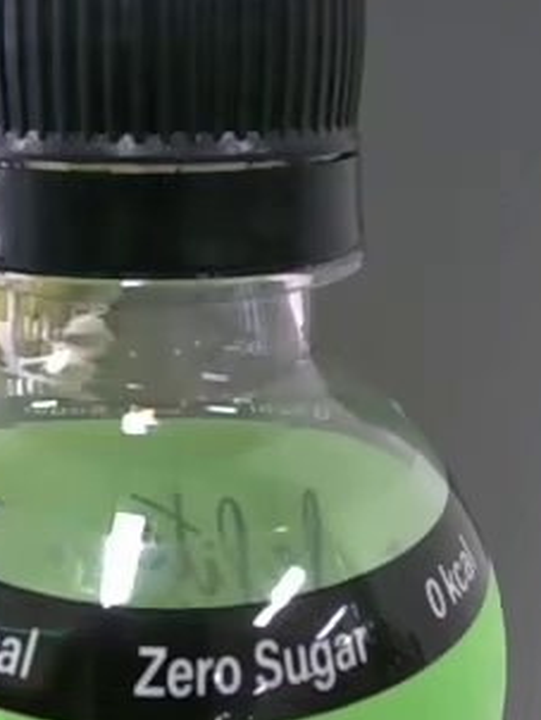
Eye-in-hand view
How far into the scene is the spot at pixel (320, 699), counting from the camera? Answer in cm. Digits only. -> 7.3
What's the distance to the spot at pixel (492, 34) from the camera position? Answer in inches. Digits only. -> 6.8
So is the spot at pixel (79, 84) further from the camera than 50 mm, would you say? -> Yep.
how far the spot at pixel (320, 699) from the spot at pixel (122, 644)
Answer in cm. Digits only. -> 1.7
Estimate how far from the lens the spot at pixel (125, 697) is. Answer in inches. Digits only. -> 2.7
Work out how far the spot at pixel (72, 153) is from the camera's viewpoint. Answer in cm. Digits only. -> 7.6
